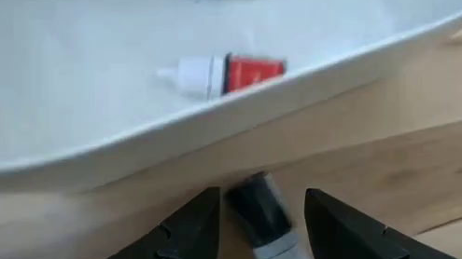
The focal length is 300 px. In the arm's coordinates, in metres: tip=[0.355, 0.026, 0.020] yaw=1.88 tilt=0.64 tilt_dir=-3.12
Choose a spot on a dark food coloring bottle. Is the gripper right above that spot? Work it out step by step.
Dark food coloring bottle: pixel (263, 224)
Spot straight below the gripper: (267, 203)
Offset right in the image ≈ -0.001 m
Offset up in the image ≈ -0.007 m
Image right, in the arm's axes = (cos(yaw), sin(yaw)) = (cos(1.88), sin(1.88)) = (-0.304, 0.953)
Image up, in the arm's axes = (-sin(yaw), cos(yaw)) = (-0.953, -0.304)
Move = offset right × image right + offset up × image up = -0.001 × (-0.304, 0.953) + (-0.007) × (-0.953, -0.304) = (0.007, 0.001) m
Goal = tip + move = (0.355, 0.026) + (0.007, 0.001) = (0.362, 0.027) m
Distance to move = √(0.007² + 0.001²) = 0.007 m
Lined up (within 0.02 m)? 0.007 < 0.02, so yes
